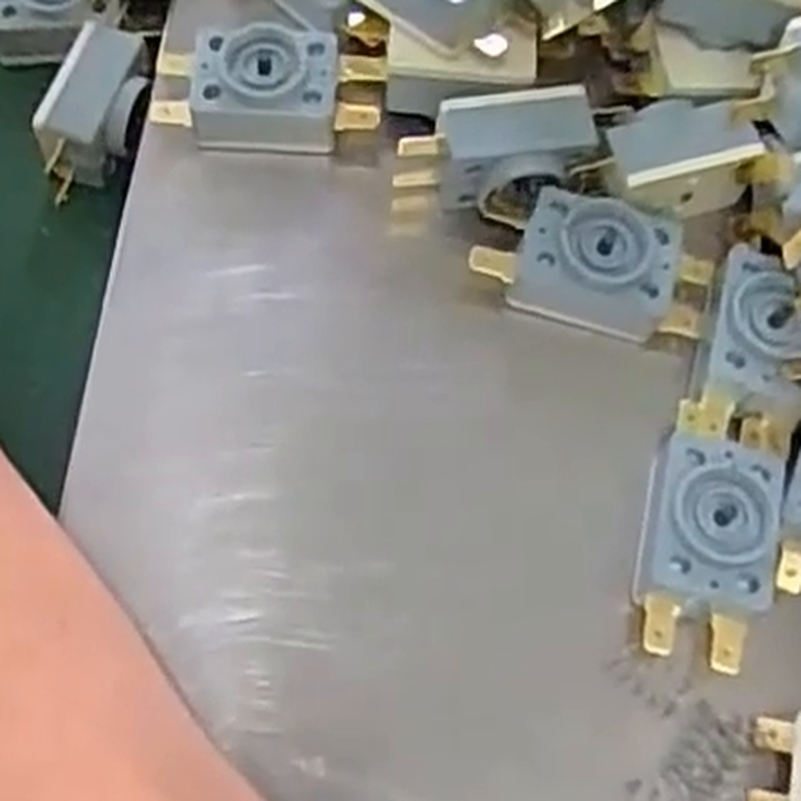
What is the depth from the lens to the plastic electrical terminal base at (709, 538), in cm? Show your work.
Edges: (704, 399), (660, 656)
Actual size parallel to the image plane ≈ 5.8 cm
Size in pixels = √((704 − 660)² + (656 − 399)²) = 261 px
Focal length ≈ 1210 px
Depth = focal length × actual size / size in pixels = 1210 × 5.8 / 261 = 26.9 cm
